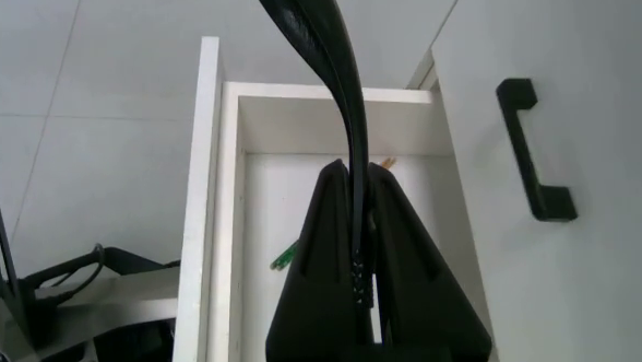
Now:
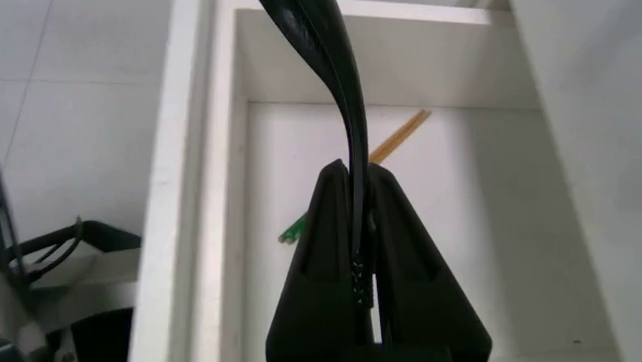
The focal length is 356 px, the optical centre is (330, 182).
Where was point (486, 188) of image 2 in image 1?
[440, 223]
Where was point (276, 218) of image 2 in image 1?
[269, 249]
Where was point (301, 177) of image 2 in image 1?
[289, 216]
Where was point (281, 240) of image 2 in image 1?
[272, 267]
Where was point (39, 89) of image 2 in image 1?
[56, 123]
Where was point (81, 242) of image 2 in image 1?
[103, 266]
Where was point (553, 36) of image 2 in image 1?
[466, 126]
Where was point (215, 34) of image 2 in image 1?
[223, 117]
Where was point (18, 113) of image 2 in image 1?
[36, 145]
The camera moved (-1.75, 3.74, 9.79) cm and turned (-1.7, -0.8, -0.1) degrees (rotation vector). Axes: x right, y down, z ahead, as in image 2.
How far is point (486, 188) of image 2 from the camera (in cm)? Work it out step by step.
Same point in image 1: (440, 223)
Lens distortion: small
Without the rotation = (440, 223) rotated by (1.7, 0.8, 0.1) degrees = (445, 213)
Shift in x = 445 - 486 = -41 px
Pixels from centre = 445 - 330 = 115 px
Depth = (focal length * move right - pixels from centre * move ahead) / shift = (356 * (-1.75) - 115 * 9.79) / (-41) = (-623 - 1125.85) / (-41) = -1748.85 / (-41) = 42.7 cm
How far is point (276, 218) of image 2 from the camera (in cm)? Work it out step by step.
Same point in image 1: (269, 249)
Lens distortion: small
Without the rotation = (269, 249) rotated by (1.7, 0.8, 0.1) degrees = (274, 238)
Shift in y = 238 - 218 = 20 px
Pixels from centre = 238 - 182 = 56 px
Depth = (focal length * move down - pixels from centre * move ahead) / shift = (356 * 3.74 - 56 * 9.79) / 20 = (1331.44 - 548.24) / 20 = 783.2 / 20 = 39.2 cm
